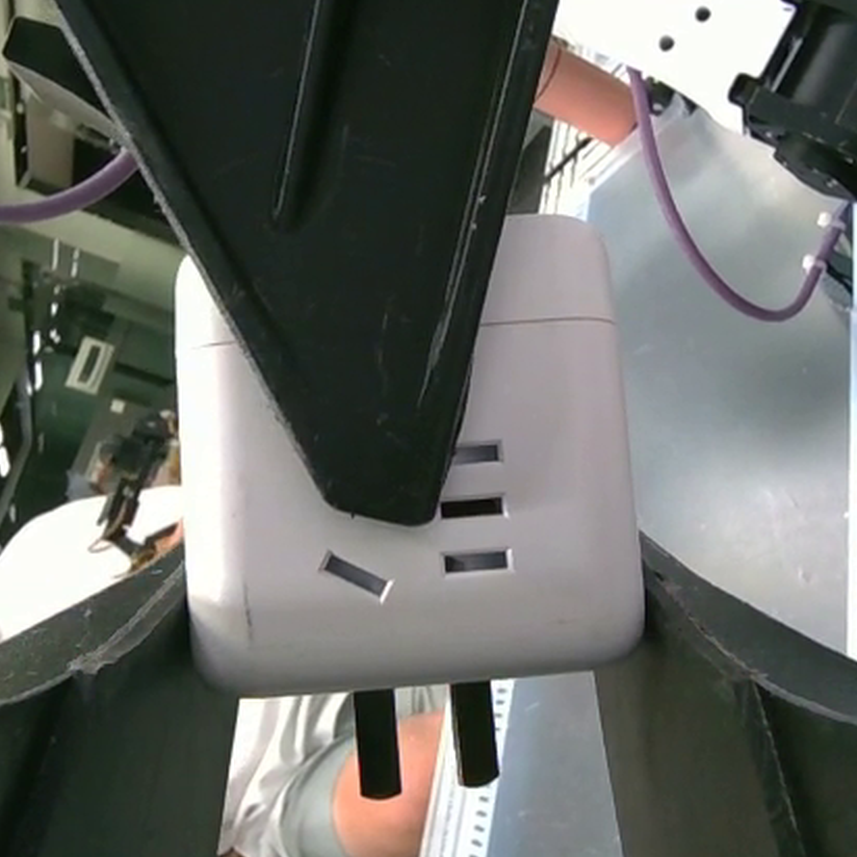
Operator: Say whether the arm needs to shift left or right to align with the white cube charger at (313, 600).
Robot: left
